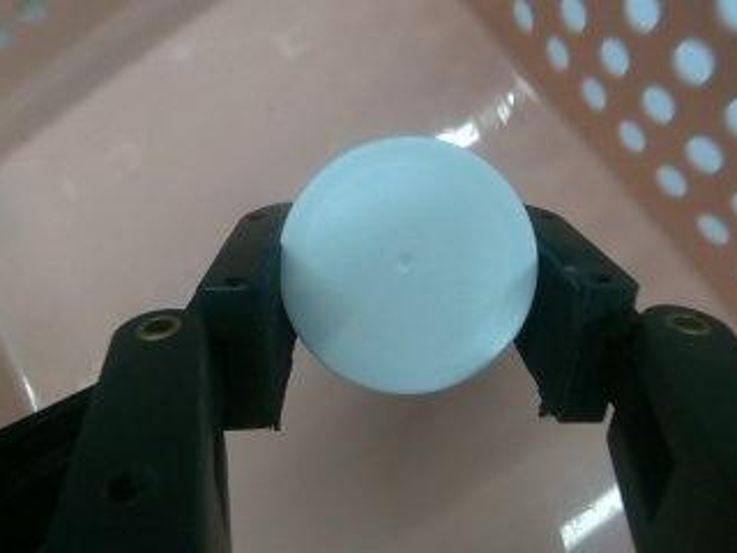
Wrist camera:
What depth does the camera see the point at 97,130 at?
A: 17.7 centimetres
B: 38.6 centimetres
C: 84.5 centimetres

A

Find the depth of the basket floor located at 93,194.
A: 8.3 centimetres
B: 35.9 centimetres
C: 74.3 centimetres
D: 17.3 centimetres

D

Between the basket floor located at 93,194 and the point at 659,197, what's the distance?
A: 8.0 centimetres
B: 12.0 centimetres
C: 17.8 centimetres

C

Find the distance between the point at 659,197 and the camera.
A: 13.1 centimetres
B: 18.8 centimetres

A

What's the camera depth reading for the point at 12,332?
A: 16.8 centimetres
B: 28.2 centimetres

A

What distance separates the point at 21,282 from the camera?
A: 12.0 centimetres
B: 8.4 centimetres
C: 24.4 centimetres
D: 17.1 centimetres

D

